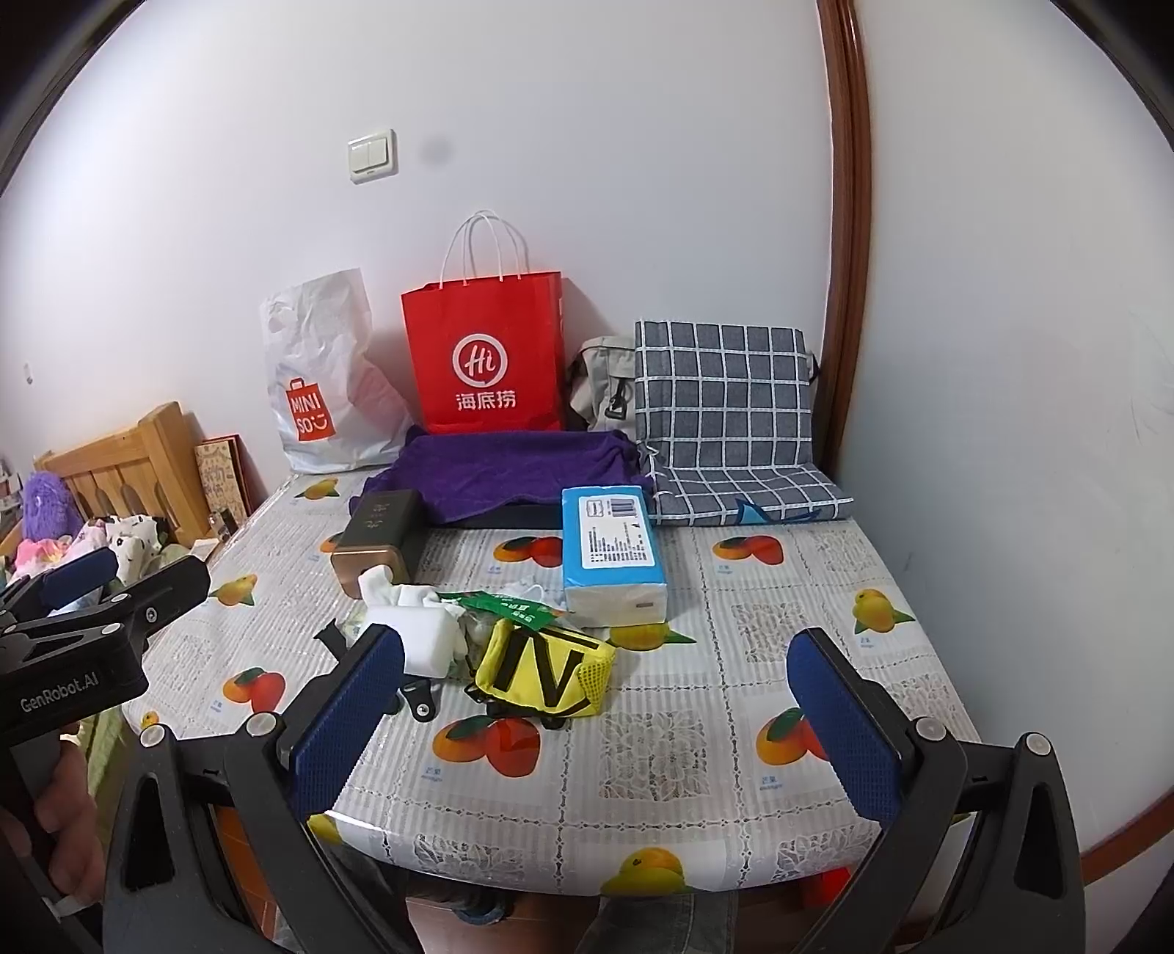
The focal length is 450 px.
which is nearer, the white sponge block or the purple cloth at (462,475)
Answer: the white sponge block
Planning a pinch grasp: is the blue tissue pack narrower than the 0.1 metres finger gap?
Answer: yes
